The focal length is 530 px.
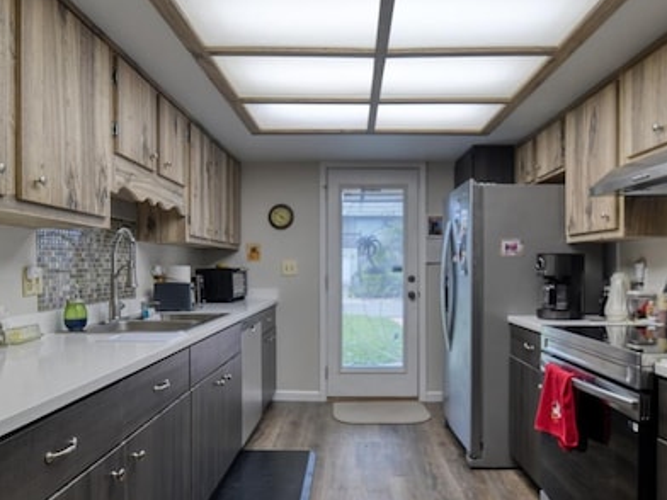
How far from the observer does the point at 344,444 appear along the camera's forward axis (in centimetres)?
339

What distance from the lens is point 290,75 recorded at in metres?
2.58

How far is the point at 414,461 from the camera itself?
10.1ft

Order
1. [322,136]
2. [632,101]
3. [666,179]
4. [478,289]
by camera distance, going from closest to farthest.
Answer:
[666,179]
[632,101]
[478,289]
[322,136]

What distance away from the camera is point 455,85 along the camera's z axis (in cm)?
271

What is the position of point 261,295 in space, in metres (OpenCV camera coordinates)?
(-0.63, 0.40, 4.60)

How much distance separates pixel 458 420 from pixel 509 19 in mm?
2332

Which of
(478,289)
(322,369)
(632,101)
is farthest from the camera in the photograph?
(322,369)

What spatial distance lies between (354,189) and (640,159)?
8.40 ft

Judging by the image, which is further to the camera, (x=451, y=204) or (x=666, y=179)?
(x=451, y=204)

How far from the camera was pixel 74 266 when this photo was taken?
243 cm

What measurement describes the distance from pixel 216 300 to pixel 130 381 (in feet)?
8.21

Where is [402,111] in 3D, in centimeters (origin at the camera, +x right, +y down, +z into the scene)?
(39, -78, 310)

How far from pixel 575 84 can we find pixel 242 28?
1.67 meters

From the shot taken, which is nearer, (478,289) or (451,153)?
(478,289)

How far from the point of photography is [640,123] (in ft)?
7.80

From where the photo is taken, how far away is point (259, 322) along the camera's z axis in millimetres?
3673

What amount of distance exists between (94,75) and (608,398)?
7.11 feet

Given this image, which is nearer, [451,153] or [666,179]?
[666,179]

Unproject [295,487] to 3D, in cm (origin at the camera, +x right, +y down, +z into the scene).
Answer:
(-20, 124, 268)

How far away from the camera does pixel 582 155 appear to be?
2892mm

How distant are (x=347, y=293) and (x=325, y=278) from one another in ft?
0.77

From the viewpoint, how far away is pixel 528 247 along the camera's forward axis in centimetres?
307
